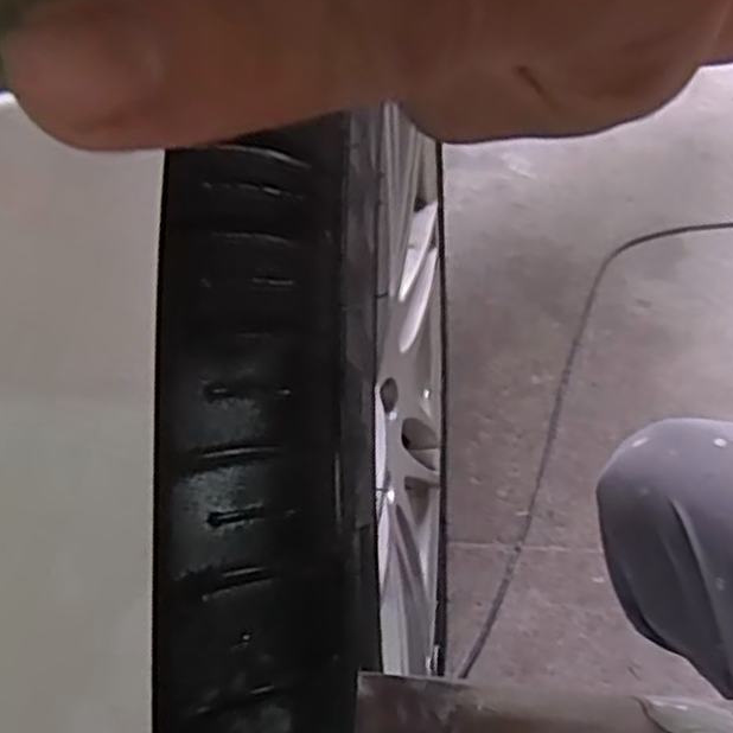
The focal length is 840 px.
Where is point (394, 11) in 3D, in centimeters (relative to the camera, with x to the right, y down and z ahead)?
(0.4, -4.1, 11.0)

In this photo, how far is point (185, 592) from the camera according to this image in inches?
9.89

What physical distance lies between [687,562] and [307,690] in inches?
12.75

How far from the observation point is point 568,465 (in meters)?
0.980

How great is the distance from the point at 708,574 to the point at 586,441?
516 mm

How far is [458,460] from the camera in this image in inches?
39.77

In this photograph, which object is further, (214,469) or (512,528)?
(512,528)

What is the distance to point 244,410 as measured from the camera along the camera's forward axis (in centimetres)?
25.2

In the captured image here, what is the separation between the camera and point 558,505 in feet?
3.069

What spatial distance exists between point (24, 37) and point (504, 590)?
32.19 inches

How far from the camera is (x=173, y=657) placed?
0.251 metres

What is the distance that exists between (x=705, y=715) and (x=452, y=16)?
16.3cm

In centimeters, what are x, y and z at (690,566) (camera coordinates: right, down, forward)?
(20.4, 12.5, 49.7)

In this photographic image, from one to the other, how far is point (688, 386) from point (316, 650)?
912mm

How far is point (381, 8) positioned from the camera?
0.109 metres

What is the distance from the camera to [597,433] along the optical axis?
3.307 feet

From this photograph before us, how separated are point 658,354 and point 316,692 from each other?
0.948 m

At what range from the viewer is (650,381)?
1.071 meters

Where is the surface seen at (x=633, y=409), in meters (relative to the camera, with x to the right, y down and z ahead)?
(0.336, 0.055, 1.031)

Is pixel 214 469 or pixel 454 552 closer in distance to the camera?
pixel 214 469
